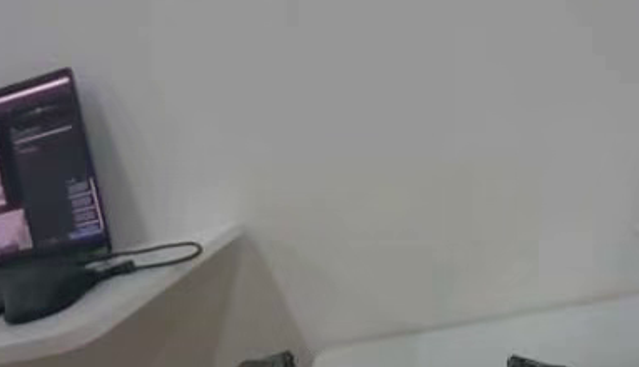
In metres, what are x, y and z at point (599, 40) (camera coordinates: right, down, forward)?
(0.332, -0.169, 0.629)

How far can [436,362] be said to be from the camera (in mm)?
631

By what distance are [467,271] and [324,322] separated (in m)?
0.217

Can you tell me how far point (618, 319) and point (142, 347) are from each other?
2.224 feet

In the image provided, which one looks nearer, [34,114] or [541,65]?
[541,65]

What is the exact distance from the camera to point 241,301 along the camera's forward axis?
801mm

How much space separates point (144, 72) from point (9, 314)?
36.8 centimetres

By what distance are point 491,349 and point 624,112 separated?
32.8cm

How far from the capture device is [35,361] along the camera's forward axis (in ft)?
2.995

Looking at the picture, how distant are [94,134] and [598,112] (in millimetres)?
674

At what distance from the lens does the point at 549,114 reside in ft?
2.148

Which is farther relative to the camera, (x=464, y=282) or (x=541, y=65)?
(x=464, y=282)

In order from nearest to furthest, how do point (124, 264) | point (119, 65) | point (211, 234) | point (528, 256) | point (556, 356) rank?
point (556, 356) → point (124, 264) → point (528, 256) → point (211, 234) → point (119, 65)

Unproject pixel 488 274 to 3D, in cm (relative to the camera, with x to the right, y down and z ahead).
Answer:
(22.4, 12.0, 70.1)

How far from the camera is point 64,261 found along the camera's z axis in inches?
30.35

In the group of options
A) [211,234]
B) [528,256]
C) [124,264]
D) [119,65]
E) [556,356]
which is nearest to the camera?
[556,356]

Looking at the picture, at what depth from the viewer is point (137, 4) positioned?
769 mm

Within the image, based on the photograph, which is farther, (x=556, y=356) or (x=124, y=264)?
(x=124, y=264)

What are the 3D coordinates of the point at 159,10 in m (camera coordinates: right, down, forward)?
(-0.206, -0.223, 0.763)

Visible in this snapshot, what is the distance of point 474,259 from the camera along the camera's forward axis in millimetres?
703

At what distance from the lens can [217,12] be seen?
29.26 inches

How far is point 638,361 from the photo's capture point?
514 mm

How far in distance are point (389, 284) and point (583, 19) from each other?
1.342 feet
